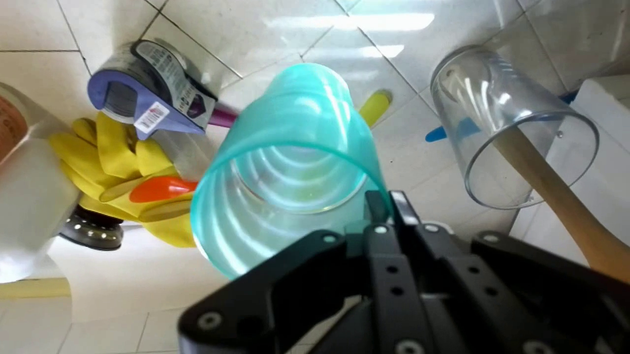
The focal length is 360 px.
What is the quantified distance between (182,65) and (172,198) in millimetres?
144

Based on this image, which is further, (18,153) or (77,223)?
(77,223)

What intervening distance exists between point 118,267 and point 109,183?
0.761ft

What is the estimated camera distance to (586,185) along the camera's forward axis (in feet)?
1.114

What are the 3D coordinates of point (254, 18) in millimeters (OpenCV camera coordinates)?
(-52, -133, 301)

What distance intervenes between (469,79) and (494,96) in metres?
0.038

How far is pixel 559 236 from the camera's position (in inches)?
16.89

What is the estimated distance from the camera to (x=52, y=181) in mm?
338

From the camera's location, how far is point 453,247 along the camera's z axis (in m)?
0.115

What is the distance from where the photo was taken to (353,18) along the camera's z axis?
0.305 meters

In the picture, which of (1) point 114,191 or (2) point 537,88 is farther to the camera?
(1) point 114,191

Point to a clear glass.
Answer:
(512, 137)

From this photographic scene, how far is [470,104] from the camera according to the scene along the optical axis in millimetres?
270

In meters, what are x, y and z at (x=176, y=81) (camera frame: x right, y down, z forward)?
(-0.118, -0.081, 0.304)

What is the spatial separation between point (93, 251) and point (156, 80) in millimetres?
334

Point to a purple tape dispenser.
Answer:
(147, 93)

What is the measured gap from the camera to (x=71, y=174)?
0.347 m

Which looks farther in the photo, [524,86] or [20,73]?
[20,73]

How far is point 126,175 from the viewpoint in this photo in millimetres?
349
